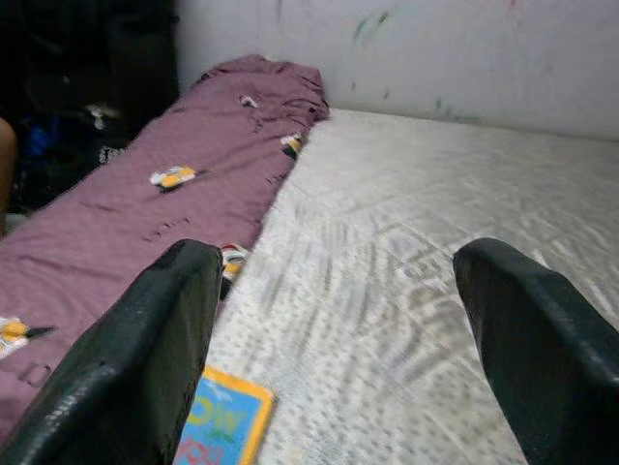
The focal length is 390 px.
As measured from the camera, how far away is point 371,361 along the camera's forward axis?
524 mm

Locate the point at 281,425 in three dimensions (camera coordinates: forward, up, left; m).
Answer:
(0.449, -0.225, 0.032)

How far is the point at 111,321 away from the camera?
0.06 metres

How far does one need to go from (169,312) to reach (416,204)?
33.19 inches

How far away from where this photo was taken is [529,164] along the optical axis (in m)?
1.08

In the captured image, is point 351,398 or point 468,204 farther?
point 468,204

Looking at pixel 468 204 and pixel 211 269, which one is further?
pixel 468 204

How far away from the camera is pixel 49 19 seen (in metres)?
1.01

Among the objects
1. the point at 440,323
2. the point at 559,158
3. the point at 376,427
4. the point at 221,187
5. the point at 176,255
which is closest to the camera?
the point at 176,255

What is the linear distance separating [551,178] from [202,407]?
0.99 m

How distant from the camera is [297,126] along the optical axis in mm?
1127

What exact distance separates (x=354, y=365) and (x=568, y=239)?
0.56 meters

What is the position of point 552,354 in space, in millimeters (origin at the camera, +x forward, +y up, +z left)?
(65, -21, -40)

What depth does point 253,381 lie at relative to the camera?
0.49m

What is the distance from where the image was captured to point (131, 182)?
0.85 m

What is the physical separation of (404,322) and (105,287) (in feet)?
1.46

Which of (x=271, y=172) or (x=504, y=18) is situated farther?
(x=504, y=18)

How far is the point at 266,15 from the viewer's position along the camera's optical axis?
1285mm

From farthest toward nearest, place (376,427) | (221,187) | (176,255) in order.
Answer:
(221,187)
(376,427)
(176,255)

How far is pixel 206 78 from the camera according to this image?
1.30 meters

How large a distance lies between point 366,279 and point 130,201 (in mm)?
495

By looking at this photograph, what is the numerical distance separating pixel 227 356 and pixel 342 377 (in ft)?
0.50

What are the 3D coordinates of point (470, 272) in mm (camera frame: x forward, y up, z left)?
(97, -11, -40)
